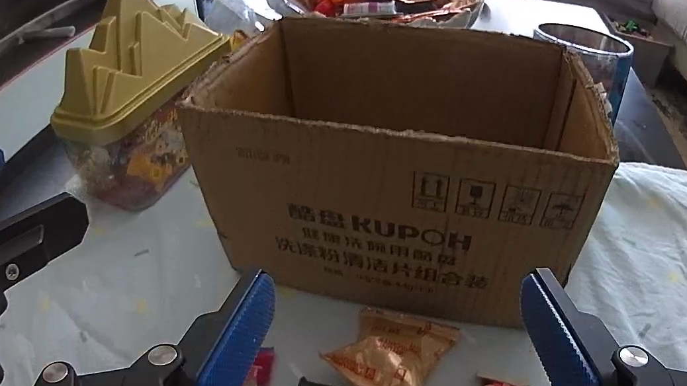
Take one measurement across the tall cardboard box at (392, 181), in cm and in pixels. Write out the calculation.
True size ≈ 20.3 cm
Opposite edges: (376, 305), (412, 27)
Apparent size = √((412 − 376)² + (305 − 27)²) = 280 px
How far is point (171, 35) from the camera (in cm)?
35.6
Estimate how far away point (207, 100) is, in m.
0.232
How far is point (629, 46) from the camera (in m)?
0.328
